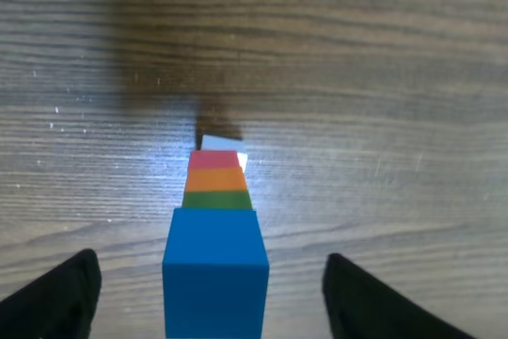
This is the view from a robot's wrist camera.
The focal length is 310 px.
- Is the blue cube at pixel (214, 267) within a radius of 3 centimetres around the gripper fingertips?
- yes
